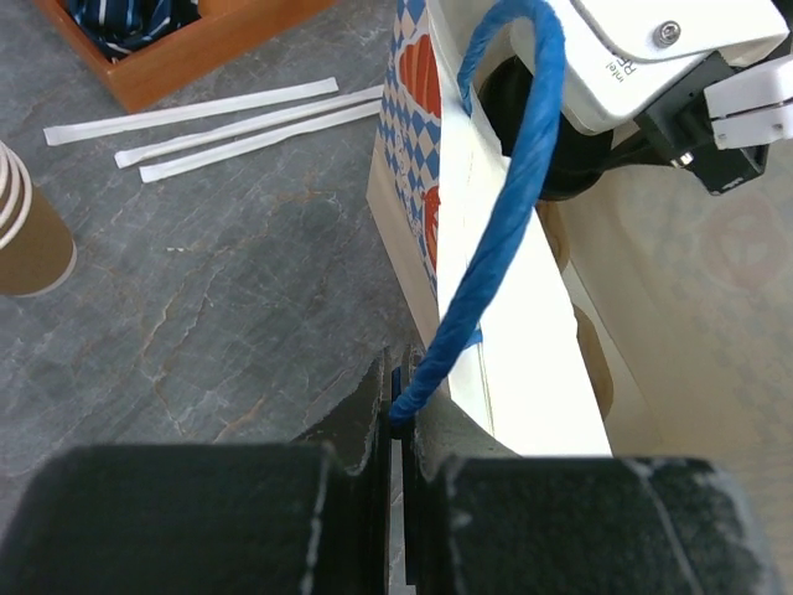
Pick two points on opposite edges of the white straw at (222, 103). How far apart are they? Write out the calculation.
Real size ≈ 24.1 cm
Edges: (46, 137), (336, 82)
Size in the image = √((336 - 46)² + (137 - 82)²) = 295 px
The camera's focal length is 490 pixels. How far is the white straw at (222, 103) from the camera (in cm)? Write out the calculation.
Distance = focal length · real size / size in the image = 490 · 24.1 / 295 = 40.0 cm
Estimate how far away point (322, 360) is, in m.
0.372
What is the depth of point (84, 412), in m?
0.334
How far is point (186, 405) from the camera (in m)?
0.347
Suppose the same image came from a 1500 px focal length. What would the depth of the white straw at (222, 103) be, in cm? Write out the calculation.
Distance = focal length · real size / size in the image = 1500 · 24.1 / 295 = 122.5 cm
